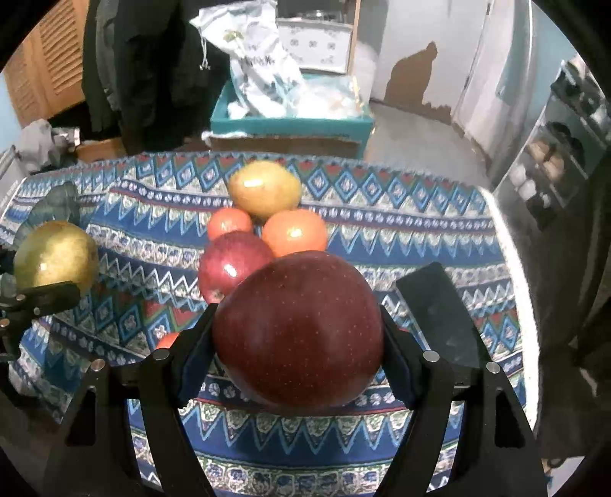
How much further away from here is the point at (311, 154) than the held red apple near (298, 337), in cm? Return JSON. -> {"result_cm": 43.3}
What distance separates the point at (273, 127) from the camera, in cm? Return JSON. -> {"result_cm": 44.0}
